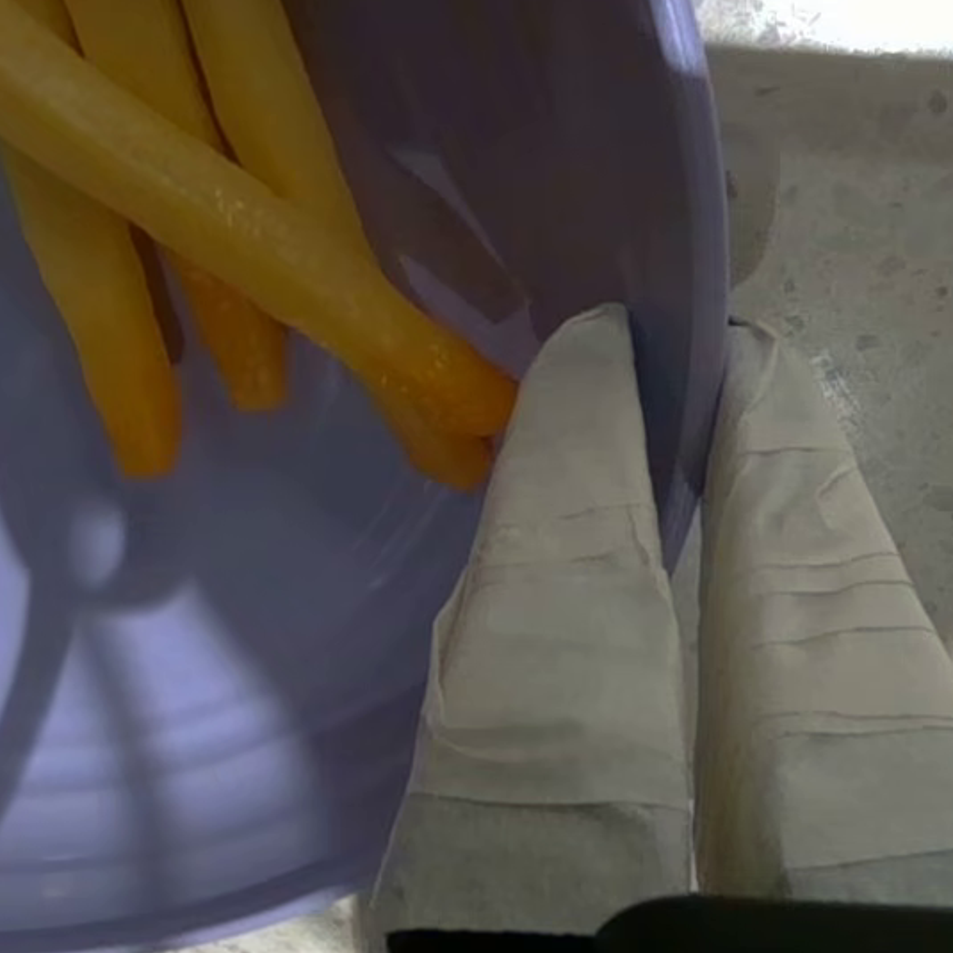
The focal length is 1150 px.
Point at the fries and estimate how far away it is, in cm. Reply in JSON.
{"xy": [125, 162], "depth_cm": 12.1}
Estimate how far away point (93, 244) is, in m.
0.135
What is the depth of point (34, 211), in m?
0.132
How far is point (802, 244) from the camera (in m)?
0.133
